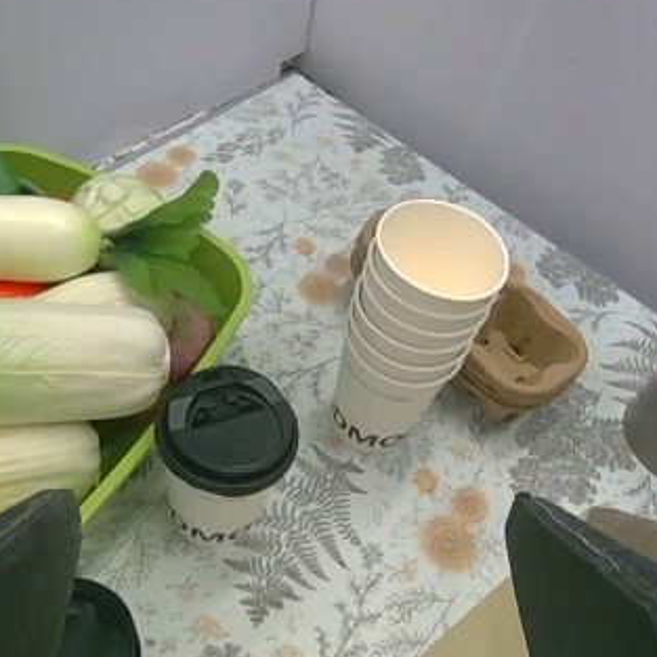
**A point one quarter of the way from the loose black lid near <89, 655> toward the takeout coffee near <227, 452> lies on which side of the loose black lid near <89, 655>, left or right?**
Right.

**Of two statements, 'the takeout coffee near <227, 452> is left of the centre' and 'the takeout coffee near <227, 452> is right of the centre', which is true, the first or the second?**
The first.

